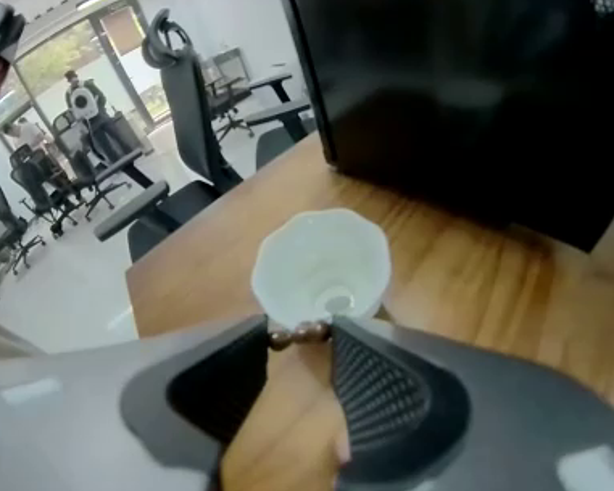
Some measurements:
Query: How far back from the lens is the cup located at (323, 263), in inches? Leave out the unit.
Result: 8.9
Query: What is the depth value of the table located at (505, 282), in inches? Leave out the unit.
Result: 8.0
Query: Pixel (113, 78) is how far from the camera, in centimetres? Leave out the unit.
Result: 293.0
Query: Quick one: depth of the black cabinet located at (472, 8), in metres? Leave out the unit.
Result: 0.104
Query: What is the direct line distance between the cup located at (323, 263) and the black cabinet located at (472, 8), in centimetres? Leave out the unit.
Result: 24.4
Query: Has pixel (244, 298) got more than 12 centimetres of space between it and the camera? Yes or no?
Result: Yes
